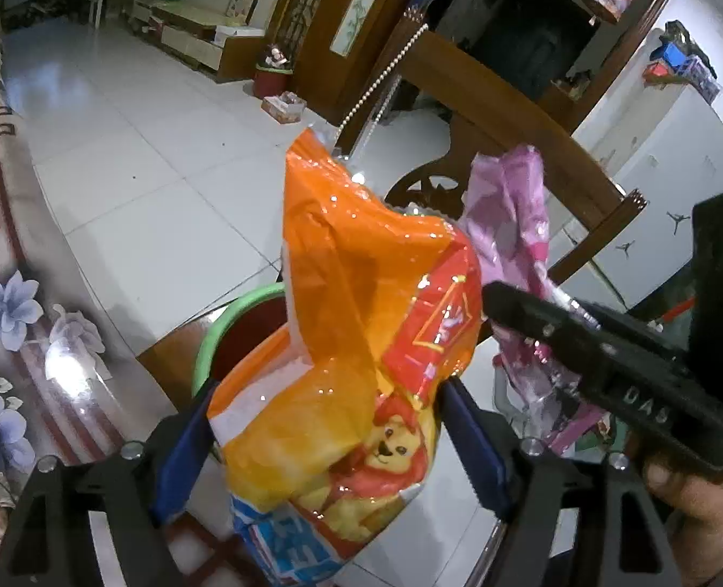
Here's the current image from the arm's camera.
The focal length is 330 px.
camera to the orange snack bag near column 354, row 345 distance pls
[mm]
72 millimetres
Depth to the surface at column 350, row 547, please. [mm]
71 millimetres
Does the camera see the surface at column 428, row 538 from a shorter distance than the surface at column 443, row 319?
No
depth of the surface at column 260, row 293 relative to the surface at column 214, row 338, how much more
[mm]
50 millimetres
Which one is more in the foreground, the surface at column 466, row 47 or the surface at column 109, row 216?
The surface at column 109, row 216
